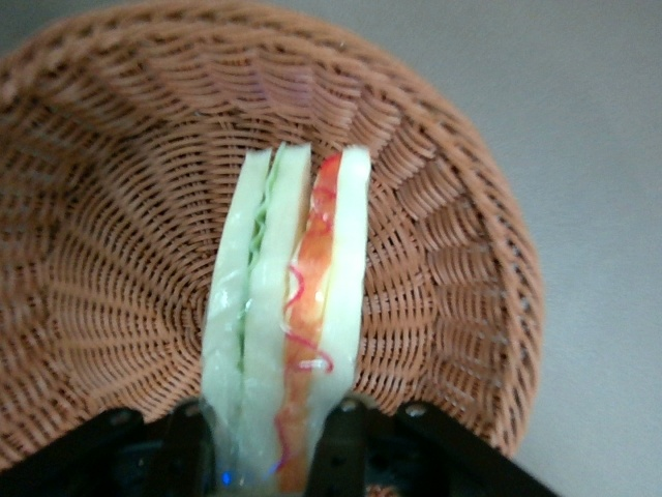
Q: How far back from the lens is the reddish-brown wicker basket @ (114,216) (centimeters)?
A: 21.2 cm
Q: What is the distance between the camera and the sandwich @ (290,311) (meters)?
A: 0.130 m
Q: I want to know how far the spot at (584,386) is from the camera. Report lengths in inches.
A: 9.4 in
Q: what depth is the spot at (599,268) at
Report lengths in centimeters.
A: 22.5 cm
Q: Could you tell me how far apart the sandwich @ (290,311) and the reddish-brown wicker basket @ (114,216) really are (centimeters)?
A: 13.7 cm
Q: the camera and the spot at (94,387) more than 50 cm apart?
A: no
